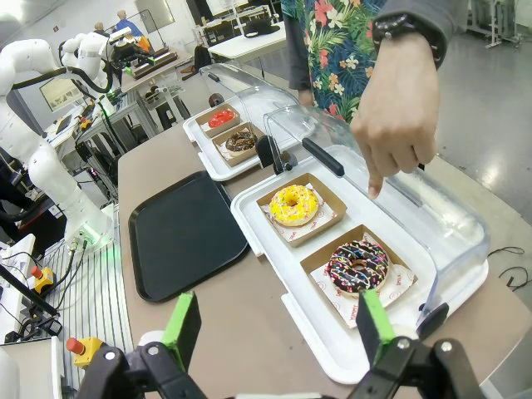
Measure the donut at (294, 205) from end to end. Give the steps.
True size ≈ 9.3 cm
Edges: (270, 206), (318, 206)
Size in pixels = 318 − 270 = 48 px
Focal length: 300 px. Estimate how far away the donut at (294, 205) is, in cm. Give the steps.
Distance = focal length × true size / size in pixels = 300 × 9.3 / 48 = 58.1 cm
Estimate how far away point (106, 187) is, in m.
2.276
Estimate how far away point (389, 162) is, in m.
0.275
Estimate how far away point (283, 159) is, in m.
0.646
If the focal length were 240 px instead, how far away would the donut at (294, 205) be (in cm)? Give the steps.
Distance = focal length × true size / size in pixels = 240 × 9.3 / 48 = 46.5 cm
